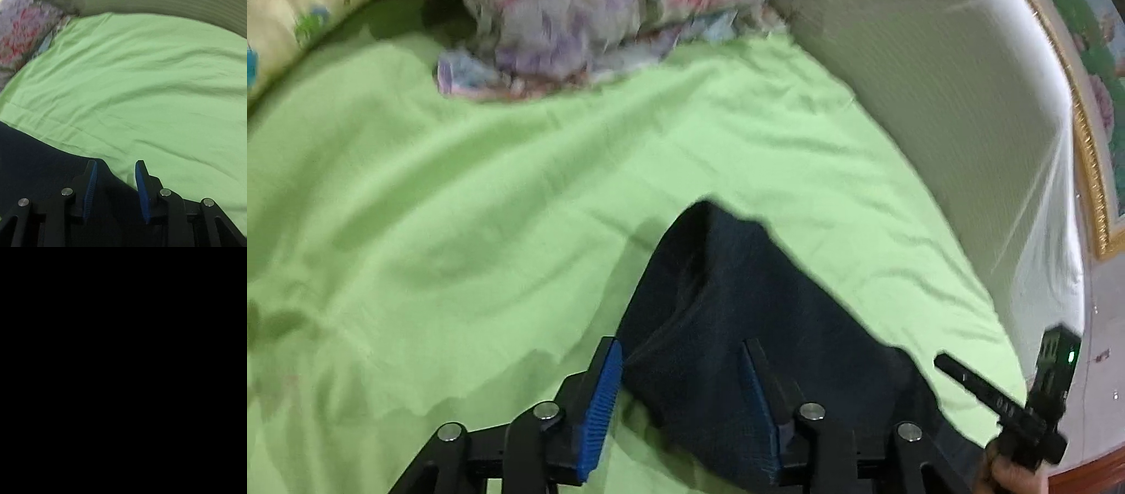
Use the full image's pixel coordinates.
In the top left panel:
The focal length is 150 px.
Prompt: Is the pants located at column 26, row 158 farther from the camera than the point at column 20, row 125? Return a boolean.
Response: false

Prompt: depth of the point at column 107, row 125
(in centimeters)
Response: approximately 18.9 cm

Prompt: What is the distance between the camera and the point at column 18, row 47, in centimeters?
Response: approximately 29.9 cm

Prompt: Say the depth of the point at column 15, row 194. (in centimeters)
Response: approximately 13.7 cm

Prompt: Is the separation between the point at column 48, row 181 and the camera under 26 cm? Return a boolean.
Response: true

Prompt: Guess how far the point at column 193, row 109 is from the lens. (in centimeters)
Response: approximately 16.7 cm

